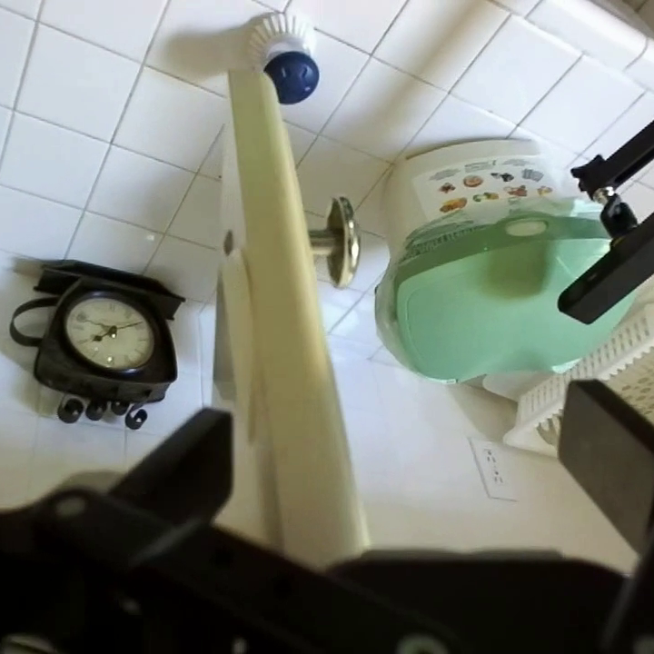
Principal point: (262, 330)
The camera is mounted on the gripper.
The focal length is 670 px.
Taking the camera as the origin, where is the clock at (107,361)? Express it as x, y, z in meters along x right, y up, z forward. (-0.197, -0.044, 0.857)
